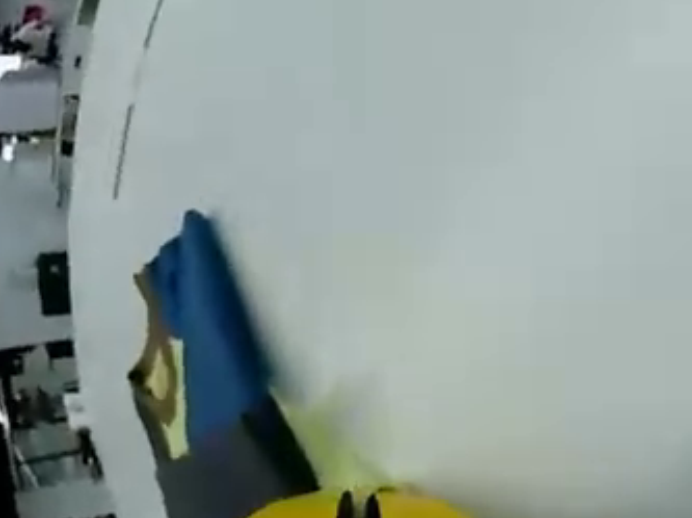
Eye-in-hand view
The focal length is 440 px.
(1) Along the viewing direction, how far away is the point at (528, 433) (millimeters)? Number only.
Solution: 85
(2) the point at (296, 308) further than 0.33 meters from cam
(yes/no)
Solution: no
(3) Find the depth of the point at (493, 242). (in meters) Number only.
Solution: 0.091
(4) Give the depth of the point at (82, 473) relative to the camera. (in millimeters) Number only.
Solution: 4654
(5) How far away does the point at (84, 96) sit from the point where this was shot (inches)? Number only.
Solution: 28.6
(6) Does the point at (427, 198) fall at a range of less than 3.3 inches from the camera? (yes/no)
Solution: no
